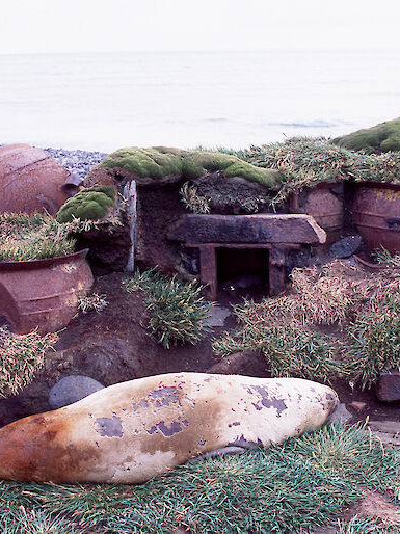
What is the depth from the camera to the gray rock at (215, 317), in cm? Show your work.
Edges: (221, 305), (211, 327)
Physical size across the line of sight ≈ 24.3 cm
Size in the image = √((221 - 211)² + (327 - 305)²) = 24 px
Focal length ≈ 590 px
Distance = focal length · physical size / size in the image = 590 · 24.3 / 24 = 597.4 cm
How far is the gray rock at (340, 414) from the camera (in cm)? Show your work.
Edges: (343, 403), (329, 424)
Physical size across the line of sight ≈ 19.6 cm
Size in the image = √((343 - 329)² + (424 - 403)²) = 25 px
Distance = focal length · physical size / size in the image = 590 · 19.6 / 25 = 462.6 cm
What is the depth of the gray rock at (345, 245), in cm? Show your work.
Edges: (330, 255), (361, 239)
Physical size across the line of sight ≈ 38.9 cm
Size in the image = √((361 - 330)² + (255 - 239)²) = 35 px
Distance = focal length · physical size / size in the image = 590 · 38.9 / 35 = 655.7 cm
